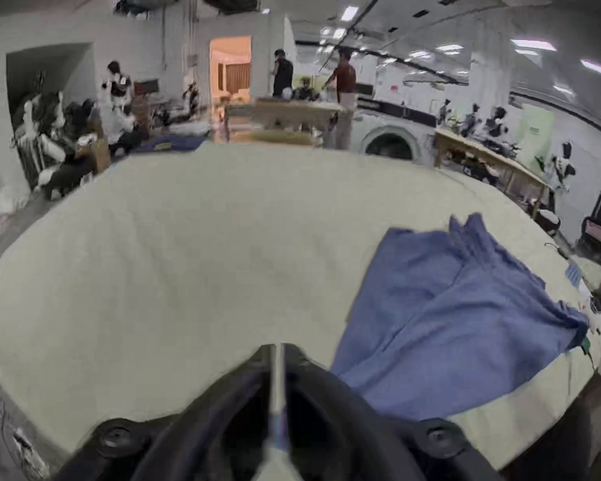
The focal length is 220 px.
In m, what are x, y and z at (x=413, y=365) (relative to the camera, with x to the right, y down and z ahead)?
(0.134, 0.142, 0.216)

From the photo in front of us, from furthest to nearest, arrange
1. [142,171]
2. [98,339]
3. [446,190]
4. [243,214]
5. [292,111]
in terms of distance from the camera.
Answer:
1. [292,111]
2. [446,190]
3. [142,171]
4. [243,214]
5. [98,339]

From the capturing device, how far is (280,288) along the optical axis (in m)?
0.294

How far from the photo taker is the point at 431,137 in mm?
1259

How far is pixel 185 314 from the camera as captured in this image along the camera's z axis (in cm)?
23.6

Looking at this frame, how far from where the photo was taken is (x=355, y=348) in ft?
0.761

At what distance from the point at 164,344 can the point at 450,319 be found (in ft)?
1.206

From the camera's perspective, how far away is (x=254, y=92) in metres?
4.999

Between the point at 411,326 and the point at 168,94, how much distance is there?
6.284 m

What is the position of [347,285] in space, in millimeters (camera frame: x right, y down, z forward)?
(68, 63, 315)

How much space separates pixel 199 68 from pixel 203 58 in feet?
0.975

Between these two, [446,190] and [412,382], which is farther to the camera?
[446,190]

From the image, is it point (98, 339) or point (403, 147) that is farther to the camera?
point (403, 147)

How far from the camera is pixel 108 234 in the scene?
0.321 m

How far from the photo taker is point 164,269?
285 millimetres

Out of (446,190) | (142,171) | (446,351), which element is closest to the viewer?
(446,351)

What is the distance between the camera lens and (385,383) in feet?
0.651

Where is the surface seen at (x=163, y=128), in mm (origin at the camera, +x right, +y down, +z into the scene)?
(-2376, -2049, 3199)

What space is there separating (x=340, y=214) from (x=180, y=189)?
38.3 centimetres

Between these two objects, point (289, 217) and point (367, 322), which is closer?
point (367, 322)

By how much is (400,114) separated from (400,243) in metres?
1.206

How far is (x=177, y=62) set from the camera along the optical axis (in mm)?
3709

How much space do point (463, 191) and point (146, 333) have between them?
108.6 centimetres
